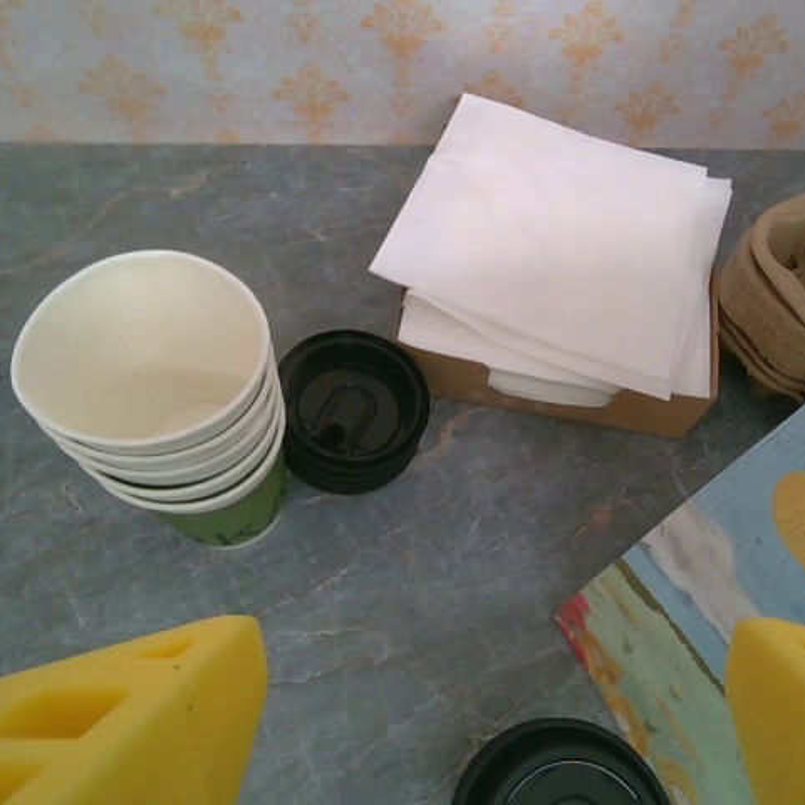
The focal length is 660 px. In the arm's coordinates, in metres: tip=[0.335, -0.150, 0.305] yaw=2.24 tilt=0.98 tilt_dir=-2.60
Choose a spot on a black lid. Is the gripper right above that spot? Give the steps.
Black lid: pixel (549, 762)
Spot straight below the gripper: (398, 744)
Error right in the image ≈ 0.051 m
Error up in the image ≈ -0.011 m
Image right, in the arm's axes = (cos(yaw), sin(yaw)) = (cos(2.24), sin(2.24)) = (-0.620, 0.784)
Image up, in the arm's axes = (-sin(yaw), cos(yaw)) = (-0.784, -0.620)
Move = error right · image right + error up · image up = 0.051 · (-0.620, 0.784) + (-0.011) · (-0.784, -0.620) = (-0.023, 0.047) m
New position = tip + move = (0.335, -0.150) + (-0.023, 0.047) = (0.312, -0.103) m
Distance to move = √((-0.023)² + 0.047²) = 0.052 m
Lined up (within 0.02 m)? 0.052 ≥ 0.02, so no
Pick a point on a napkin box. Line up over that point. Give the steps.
Napkin box: pixel (455, 378)
Spot straight below the gripper: (398, 744)
Error right in the image ≈ 0.022 m
Error up in the image ≈ 0.207 m
Image right, in the arm's axes = (cos(yaw), sin(yaw)) = (cos(2.24), sin(2.24)) = (-0.620, 0.784)
Image up, in the arm's axes = (-sin(yaw), cos(yaw)) = (-0.784, -0.620)
Move = error right · image right + error up · image up = 0.022 · (-0.620, 0.784) + 0.207 · (-0.784, -0.620) = (-0.176, -0.111) m
New position = tip + move = (0.335, -0.150) + (-0.176, -0.111) = (0.159, -0.261) m
Distance to move = √((-0.176)² + (-0.111)²) = 0.208 m
Lined up before moving (within 0.02 m)? 0.208 ≥ 0.02, so no
